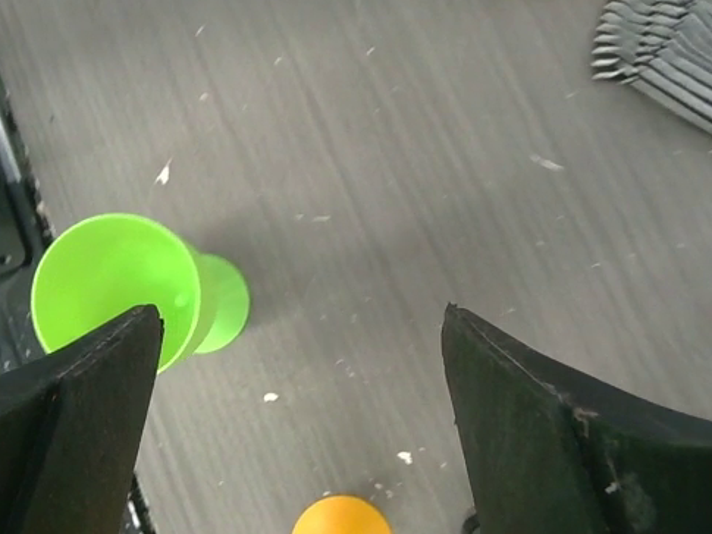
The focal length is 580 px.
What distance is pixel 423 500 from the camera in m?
0.42

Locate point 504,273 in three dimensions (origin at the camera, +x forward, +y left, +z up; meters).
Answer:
(0.436, -0.109, -0.005)

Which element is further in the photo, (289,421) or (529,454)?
(289,421)

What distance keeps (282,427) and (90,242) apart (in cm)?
21.1

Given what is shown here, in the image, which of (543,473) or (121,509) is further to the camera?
(121,509)

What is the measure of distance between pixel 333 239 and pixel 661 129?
10.17 inches

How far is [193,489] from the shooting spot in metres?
0.42

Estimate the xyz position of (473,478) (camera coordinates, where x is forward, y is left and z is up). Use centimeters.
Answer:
(12.5, -2.5, -4.5)

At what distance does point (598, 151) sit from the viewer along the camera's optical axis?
444 mm

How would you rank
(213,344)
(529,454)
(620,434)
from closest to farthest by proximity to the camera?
(620,434) < (529,454) < (213,344)

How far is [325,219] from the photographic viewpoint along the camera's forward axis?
1.441 feet

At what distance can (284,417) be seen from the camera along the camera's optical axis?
42.8 centimetres

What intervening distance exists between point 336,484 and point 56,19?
43.5cm

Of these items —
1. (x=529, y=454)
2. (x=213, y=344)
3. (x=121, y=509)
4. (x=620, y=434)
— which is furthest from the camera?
(x=213, y=344)

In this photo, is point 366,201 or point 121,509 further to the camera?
point 366,201

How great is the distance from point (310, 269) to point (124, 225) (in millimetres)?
178

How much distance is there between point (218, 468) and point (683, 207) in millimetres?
394

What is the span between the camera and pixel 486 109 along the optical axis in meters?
0.45

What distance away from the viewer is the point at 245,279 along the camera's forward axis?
0.44m

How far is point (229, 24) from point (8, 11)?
192 mm

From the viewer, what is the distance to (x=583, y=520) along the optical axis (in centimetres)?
7.6

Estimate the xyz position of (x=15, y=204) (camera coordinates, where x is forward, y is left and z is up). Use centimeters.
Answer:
(43.4, 27.1, 4.9)

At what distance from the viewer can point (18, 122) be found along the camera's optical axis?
44.5 centimetres
